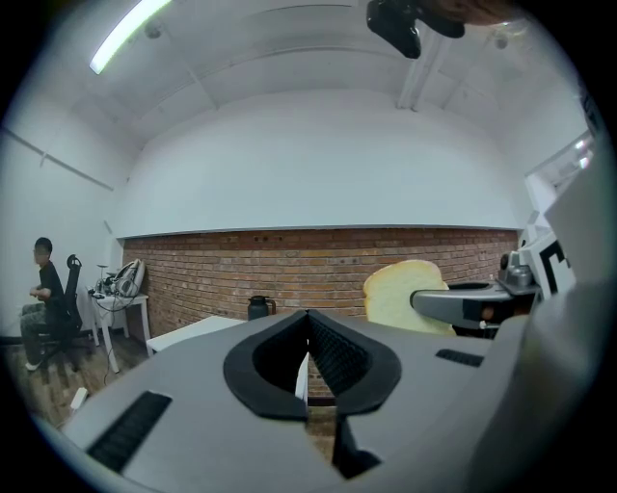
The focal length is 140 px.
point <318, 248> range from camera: 101.6 cm.
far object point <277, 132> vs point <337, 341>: Point <277, 132>.
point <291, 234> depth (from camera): 104.9 cm.
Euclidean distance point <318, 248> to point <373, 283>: 83.7 cm.
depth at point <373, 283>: 17.9 cm.
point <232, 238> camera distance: 108.7 cm.
